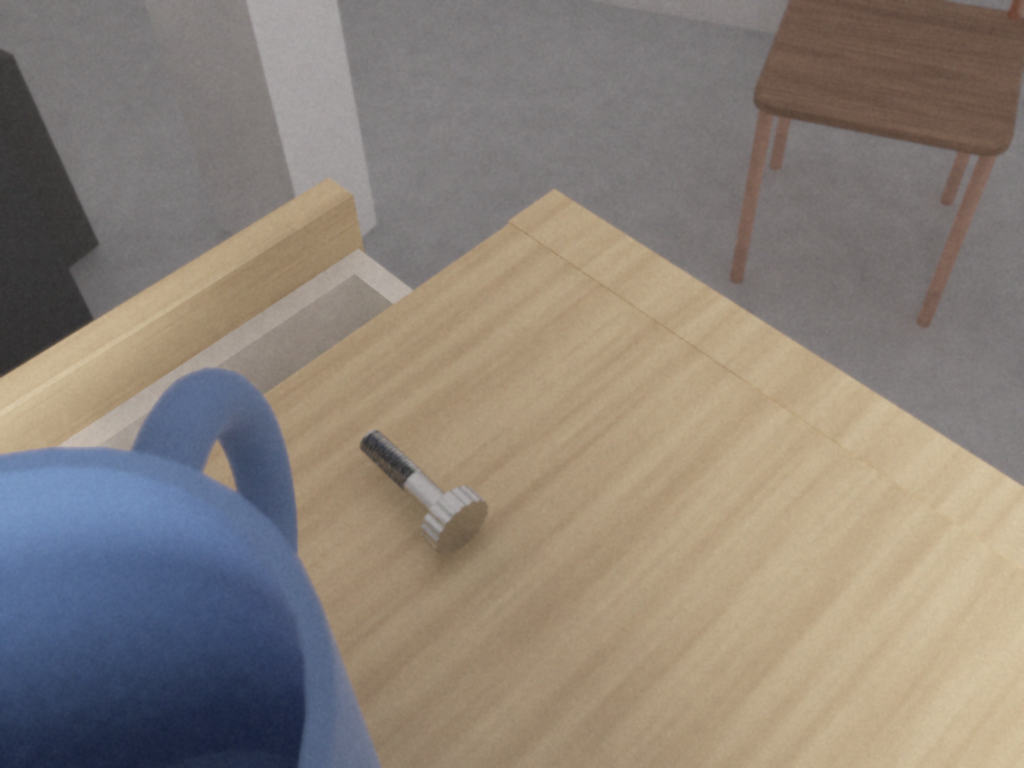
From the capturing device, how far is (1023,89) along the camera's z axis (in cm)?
252.8

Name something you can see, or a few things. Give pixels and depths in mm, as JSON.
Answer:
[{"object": "bolt", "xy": [442, 508], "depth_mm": 218}]

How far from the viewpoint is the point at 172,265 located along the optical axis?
2350mm

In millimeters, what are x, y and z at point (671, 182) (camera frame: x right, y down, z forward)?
(363, -458, 2462)

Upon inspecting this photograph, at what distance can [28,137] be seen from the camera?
2.12m

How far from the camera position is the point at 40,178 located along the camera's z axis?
2.19 m

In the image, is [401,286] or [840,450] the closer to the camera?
[840,450]

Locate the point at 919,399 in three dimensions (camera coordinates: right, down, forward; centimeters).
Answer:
(77.2, 2.9, 205.0)

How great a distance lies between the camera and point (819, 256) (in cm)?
229.7

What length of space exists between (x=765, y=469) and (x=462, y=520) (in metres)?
0.07

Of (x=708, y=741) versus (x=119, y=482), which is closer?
(x=119, y=482)

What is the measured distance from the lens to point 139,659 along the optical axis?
166mm

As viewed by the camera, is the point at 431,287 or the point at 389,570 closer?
the point at 389,570

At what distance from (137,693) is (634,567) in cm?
9.9

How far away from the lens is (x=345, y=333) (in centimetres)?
35.2

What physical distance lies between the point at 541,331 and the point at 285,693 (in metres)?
0.12

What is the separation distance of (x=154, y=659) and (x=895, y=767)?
13.1cm

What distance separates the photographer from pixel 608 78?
2.72 m
